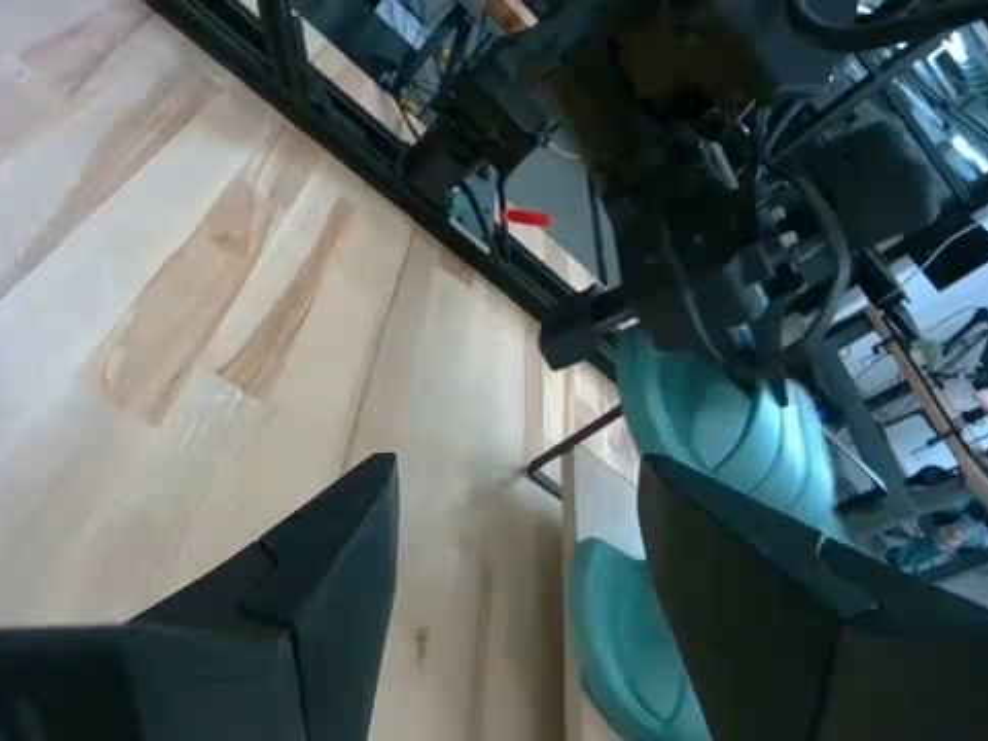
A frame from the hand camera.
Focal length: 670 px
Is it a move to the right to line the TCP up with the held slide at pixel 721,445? Yes.
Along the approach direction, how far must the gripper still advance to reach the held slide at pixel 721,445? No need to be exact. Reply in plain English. Projected onto the approach axis, the distance from the fingertips to the held slide at pixel 721,445 comes to 0.20 m.
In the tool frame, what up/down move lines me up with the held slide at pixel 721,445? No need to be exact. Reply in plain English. For the arm to point straight at the held slide at pixel 721,445, its up/down shift in the end effector's frame is 0.10 m down.
